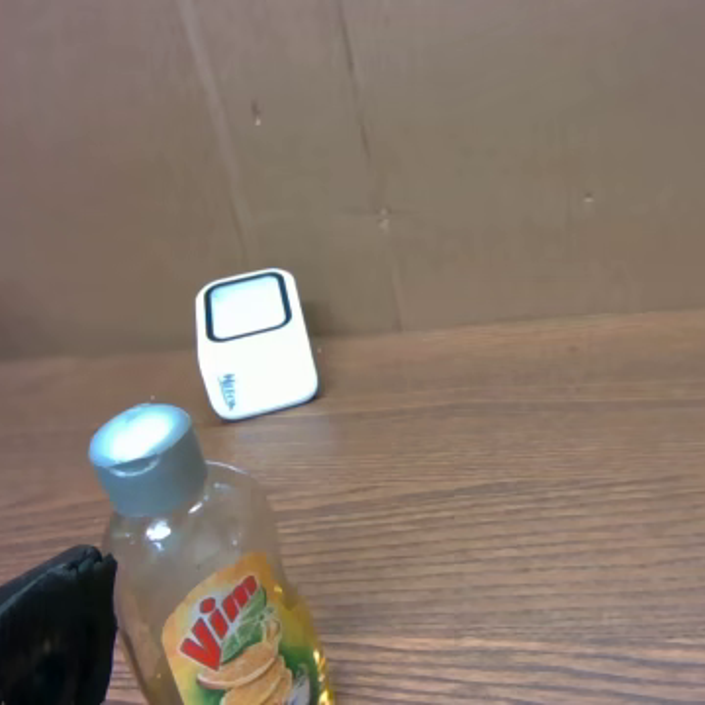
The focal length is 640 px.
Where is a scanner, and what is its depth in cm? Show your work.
Position in the image: (253, 343)
Endpoints: (198, 357), (307, 330)
Apparent span = √((307 - 198)² + (357 - 330)²) = 112 px
Actual span ≈ 8.9 cm
Distance from the camera = focal length × actual span / apparent span = 640 × 8.9 / 112 = 50.9 cm
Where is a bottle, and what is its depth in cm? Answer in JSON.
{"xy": [210, 586], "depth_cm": 20.9}
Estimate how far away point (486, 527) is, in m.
0.372
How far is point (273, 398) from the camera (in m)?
0.530
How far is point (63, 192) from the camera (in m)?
0.653
